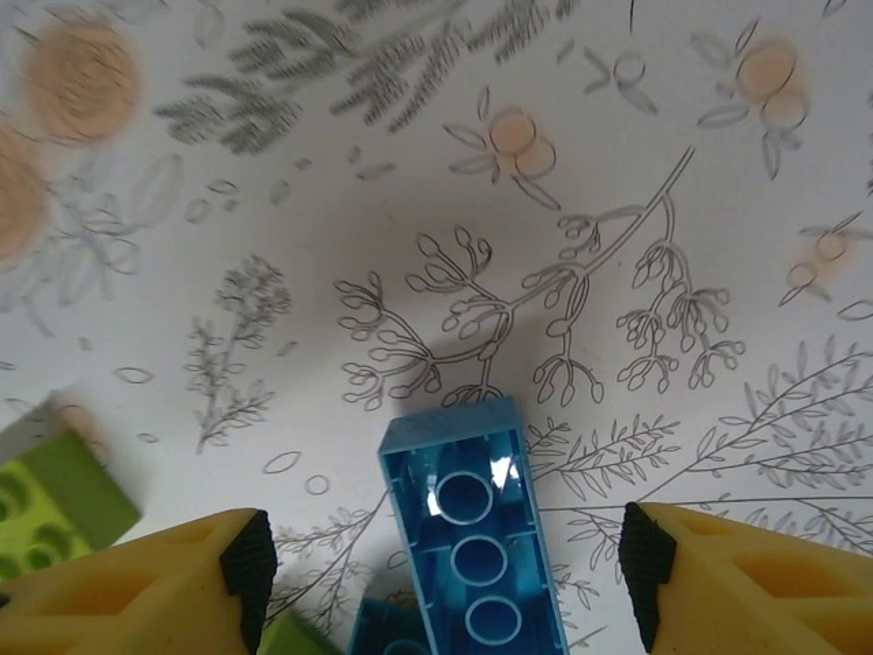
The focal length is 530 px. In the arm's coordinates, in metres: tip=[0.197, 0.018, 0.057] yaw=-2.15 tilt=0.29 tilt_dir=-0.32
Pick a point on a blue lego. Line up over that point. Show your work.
Blue lego: at (456, 470)
Where the gripper would land: (454, 470)
Error right in the image ≈ 0.001 m
Error up in the image ≈ 0.001 m
Image right, in the arm's axes = (cos(yaw), sin(yaw)) = (cos(-2.15), sin(-2.15)) = (-0.547, -0.837)
Image up, in the arm's axes = (-sin(yaw), cos(yaw)) = (0.837, -0.547)
Move = error right * image right + error up * image up = 0.001 * (-0.547, -0.837) + 0.001 * (0.837, -0.547) = (0.000, -0.001) m
Target = tip + move = (0.197, 0.018) + (0.000, -0.001) = (0.197, 0.017) m
Distance to move = sqrt(0.000^2 + (-0.001)^2) = 0.001 m
Lined up to begin with (within 0.02 m)? 0.001 < 0.02, so yes
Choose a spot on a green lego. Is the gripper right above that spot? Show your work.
Green lego: at (64, 511)
Where the gripper would land: (454, 470)
Error right in the image ≈ -0.096 m
Error up in the image ≈ -0.014 m
Image right, in the arm's axes = (cos(yaw), sin(yaw)) = (cos(-2.15), sin(-2.15)) = (-0.547, -0.837)
Image up, in the arm's axes = (-sin(yaw), cos(yaw)) = (0.837, -0.547)
Move = error right * image right + error up * image up = -0.096 * (-0.547, -0.837) + (-0.014) * (0.837, -0.547) = (0.041, 0.088) m
Target = tip + move = (0.197, 0.018) + (0.041, 0.088) = (0.238, 0.106) m
Distance to move = sqrt(0.041^2 + 0.088^2) = 0.097 m
Lined up (within 0.02 m)? 0.097 >= 0.02, so no
